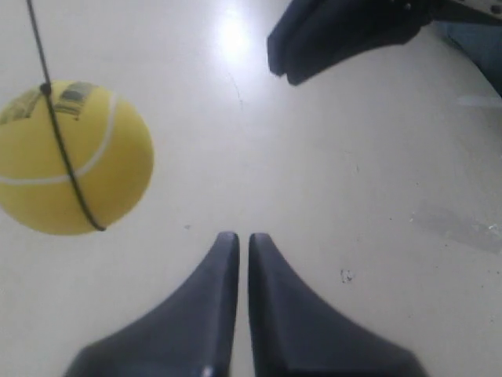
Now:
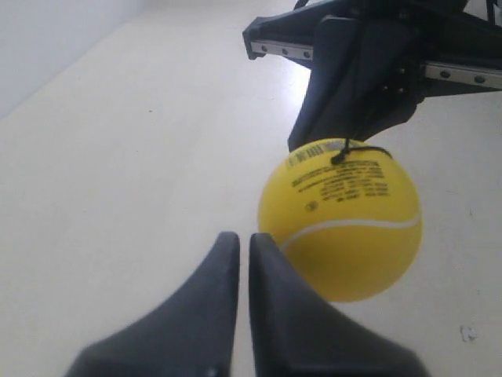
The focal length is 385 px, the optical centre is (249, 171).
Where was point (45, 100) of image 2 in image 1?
out of view
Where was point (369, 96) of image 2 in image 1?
moved
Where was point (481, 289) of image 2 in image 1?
[361, 236]
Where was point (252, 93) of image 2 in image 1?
[160, 58]
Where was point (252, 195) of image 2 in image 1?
[160, 165]
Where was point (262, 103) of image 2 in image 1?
[171, 68]
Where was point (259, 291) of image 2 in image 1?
on the gripper
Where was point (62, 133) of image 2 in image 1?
out of view
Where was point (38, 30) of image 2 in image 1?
out of view
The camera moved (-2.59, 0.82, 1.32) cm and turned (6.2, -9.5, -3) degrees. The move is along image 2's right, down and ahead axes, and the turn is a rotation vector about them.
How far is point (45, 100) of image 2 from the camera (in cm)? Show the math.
In image 1: out of view, so can't triangulate
Depth by eye ≈ 51.7 cm
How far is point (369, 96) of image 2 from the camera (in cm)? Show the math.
In image 1: it moved, so can't triangulate
Depth by eye ≈ 17.5 cm
